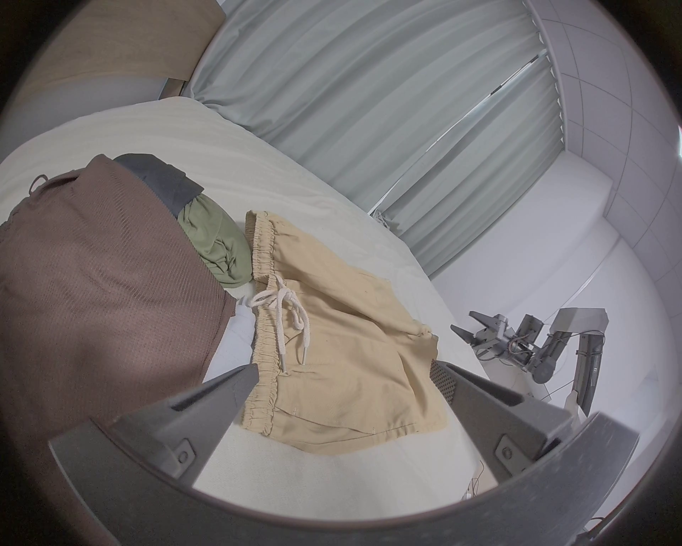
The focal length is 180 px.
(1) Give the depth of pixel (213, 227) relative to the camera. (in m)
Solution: 0.199 m
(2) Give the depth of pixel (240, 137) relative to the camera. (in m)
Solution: 0.609 m
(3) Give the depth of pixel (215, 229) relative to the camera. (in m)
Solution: 0.199 m
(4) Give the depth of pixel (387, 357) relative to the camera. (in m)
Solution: 0.288 m
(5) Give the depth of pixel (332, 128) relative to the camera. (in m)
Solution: 0.893 m
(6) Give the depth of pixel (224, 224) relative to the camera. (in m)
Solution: 0.216 m
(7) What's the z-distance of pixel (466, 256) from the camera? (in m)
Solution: 1.957 m
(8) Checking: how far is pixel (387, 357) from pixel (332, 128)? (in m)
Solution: 1.153 m
